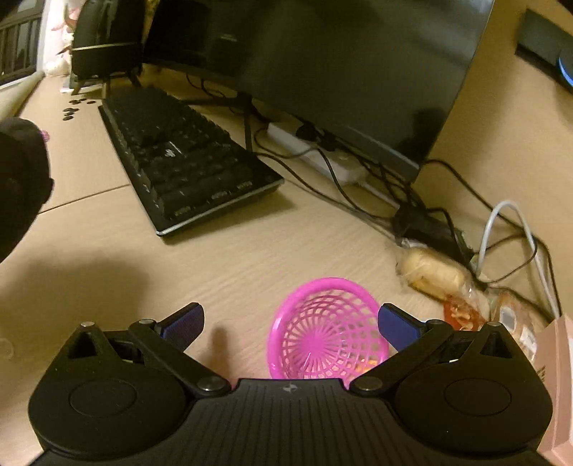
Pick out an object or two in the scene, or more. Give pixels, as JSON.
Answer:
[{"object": "pink basket", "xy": [328, 332]}]

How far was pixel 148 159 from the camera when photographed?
0.724ft

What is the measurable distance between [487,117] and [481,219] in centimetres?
12.6

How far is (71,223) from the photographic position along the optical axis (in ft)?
0.542

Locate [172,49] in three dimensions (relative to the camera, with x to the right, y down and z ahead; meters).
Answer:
(-0.227, -0.350, 0.364)

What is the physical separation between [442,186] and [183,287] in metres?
0.308

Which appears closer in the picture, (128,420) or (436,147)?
(128,420)

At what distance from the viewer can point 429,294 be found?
0.739ft

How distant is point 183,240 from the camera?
19.1 cm

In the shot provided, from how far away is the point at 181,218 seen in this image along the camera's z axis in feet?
0.645

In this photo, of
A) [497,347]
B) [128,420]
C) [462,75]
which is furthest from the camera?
[462,75]

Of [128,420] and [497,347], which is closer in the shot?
[128,420]

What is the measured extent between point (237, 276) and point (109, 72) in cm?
54.9

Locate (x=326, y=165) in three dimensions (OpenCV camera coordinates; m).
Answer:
(0.040, -0.099, 0.346)

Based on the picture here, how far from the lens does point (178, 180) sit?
0.207 meters

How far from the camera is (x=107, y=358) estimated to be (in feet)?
0.182

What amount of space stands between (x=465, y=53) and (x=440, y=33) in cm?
2.8

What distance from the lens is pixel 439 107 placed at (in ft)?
0.613
